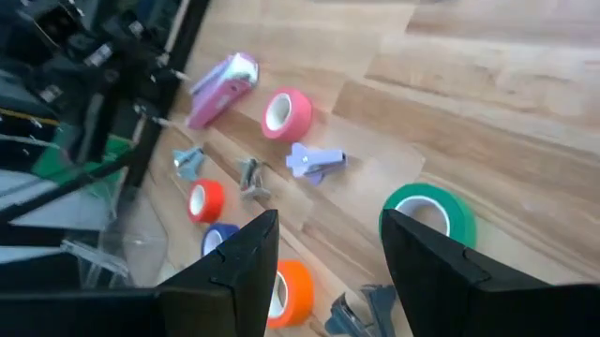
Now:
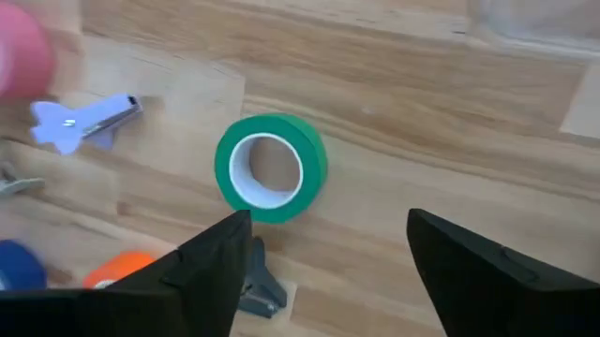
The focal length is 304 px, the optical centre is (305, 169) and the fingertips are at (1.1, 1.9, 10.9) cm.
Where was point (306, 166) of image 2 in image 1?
[452, 230]
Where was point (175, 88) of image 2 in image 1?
[374, 156]
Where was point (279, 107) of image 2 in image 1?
[446, 186]
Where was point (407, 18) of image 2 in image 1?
[586, 137]
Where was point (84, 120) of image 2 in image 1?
[313, 159]
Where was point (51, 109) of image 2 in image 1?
[300, 148]
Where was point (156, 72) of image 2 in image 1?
[365, 143]
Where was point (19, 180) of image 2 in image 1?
[261, 187]
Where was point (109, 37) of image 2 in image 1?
[346, 118]
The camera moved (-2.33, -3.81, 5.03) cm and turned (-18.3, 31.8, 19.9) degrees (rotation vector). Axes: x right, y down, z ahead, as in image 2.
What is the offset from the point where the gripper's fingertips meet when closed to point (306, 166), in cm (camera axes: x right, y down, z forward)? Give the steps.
Same point in image 1: (452, 230)
Lens distortion: small
Without the rotation = (452, 230) rotated by (18.3, -31.8, -19.9) degrees = (269, 110)
Parallax in y = 110 - 166 = -56 px
Pixels from centre = 110 - 169 = -59 px
Depth = (focal length * move down - pixels from centre * move ahead) / parallax = (304 * (-3.81) - (-59) * 5.03) / (-56) = (-1158.24 - (-296.77)) / (-56) = -861.47 / (-56) = 15.4 cm
Right of the camera = (x - centre x) * depth / focal length = (306 - 305) * 15.4 / 304 = 0.1 cm
Down from the camera = (y - centre y) * depth / focal length = (166 - 169) * 15.4 / 304 = -0.2 cm
Offset = (right, down, depth) - fingertips = (0.1, -0.2, 15.4) - (1.1, 1.9, 10.9) = (-1.0, -2.1, 4.5) cm
Would the fingertips close on that exact spot? no
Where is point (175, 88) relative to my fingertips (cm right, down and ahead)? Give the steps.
Same point in image 1: (374, 156)
Lens distortion: small
Without the rotation = (374, 156) rotated by (18.3, -31.8, -19.9) degrees = (172, 57)
Parallax in y = 57 - 88 = -31 px
Pixels from centre = 57 - 169 = -112 px
Depth = (focal length * move down - pixels from centre * move ahead) / parallax = (304 * (-3.81) - (-112) * 5.03) / (-31) = (-1158.24 - (-563.36)) / (-31) = -594.88 / (-31) = 19.2 cm
Right of the camera = (x - centre x) * depth / focal length = (175 - 305) * 19.2 / 304 = -8.2 cm
Down from the camera = (y - centre y) * depth / focal length = (88 - 169) * 19.2 / 304 = -5.1 cm
Offset = (right, down, depth) - fingertips = (-8.2, -5.1, 19.2) - (1.1, 1.9, 10.9) = (-9.3, -7.0, 8.3) cm
Would the fingertips close on that exact spot? no
